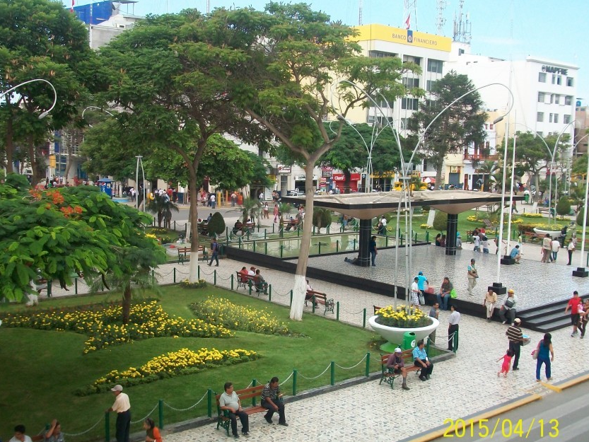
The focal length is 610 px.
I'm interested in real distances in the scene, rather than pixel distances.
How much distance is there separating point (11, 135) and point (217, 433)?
648 inches

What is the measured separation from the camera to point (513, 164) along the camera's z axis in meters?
23.2

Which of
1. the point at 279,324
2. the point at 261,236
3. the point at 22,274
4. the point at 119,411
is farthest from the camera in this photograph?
the point at 261,236

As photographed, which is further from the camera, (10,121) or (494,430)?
(10,121)

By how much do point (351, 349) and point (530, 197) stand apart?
58129 mm

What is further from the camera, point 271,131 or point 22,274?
point 271,131

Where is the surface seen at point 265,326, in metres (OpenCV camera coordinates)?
(-0.93, 3.38, 19.67)

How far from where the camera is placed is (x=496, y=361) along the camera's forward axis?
17.8 metres

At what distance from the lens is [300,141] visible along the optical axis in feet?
69.7

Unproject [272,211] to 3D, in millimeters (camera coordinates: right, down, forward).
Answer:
(-1982, -829, 55180)

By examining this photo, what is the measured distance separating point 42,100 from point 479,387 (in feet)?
57.0

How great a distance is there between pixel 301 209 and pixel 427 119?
21590 millimetres

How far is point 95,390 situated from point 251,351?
4.60 metres

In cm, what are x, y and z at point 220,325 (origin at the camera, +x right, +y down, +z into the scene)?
(-237, 338, 1972)

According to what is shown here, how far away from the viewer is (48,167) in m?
67.4

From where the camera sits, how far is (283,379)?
15233mm

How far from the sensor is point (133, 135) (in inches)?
903

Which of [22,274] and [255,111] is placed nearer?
[22,274]

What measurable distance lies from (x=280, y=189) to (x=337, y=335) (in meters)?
54.9

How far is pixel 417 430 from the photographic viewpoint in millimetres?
13098

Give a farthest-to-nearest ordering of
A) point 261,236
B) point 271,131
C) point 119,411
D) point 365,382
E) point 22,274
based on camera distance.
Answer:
point 261,236 > point 271,131 > point 365,382 > point 119,411 > point 22,274

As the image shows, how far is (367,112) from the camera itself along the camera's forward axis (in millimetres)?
76979

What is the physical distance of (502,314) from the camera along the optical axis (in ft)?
70.6
